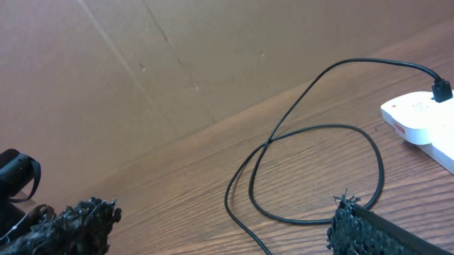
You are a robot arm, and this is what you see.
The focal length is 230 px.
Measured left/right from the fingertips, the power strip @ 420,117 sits 8 in right.
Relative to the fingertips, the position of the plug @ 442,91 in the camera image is higher.
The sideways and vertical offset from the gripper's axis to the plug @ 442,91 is 9 in right and 0 in up.
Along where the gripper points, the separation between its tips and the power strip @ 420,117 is 6 in.
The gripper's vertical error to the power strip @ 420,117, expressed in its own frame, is 1 in down.
